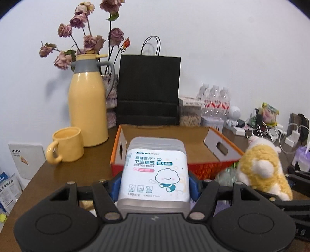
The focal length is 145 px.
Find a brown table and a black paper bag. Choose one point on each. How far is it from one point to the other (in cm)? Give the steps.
Brown table: pixel (77, 170), depth ≈ 34.5 cm
Black paper bag: pixel (149, 89), depth ≈ 57.2 cm
Offset in the image plane ≈ 34.7 cm
Depth offset = 57.2 - 34.5 = 22.7 cm
Total distance = √(offset in the image plane² + depth offset²) = √(34.7² + 22.7²) = 41.5 cm
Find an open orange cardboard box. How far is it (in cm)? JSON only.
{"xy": [219, 147], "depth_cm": 44.9}
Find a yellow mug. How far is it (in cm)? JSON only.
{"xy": [65, 145], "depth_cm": 35.4}
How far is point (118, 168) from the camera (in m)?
0.27
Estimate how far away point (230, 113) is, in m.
0.71
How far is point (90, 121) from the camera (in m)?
0.44
